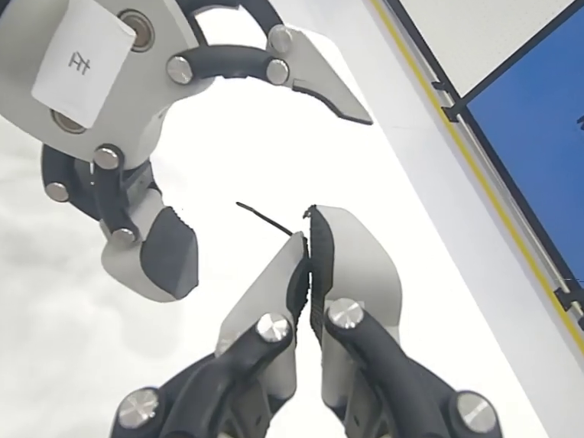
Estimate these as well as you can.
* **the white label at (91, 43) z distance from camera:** 0.111 m
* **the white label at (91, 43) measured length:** 0.037 m
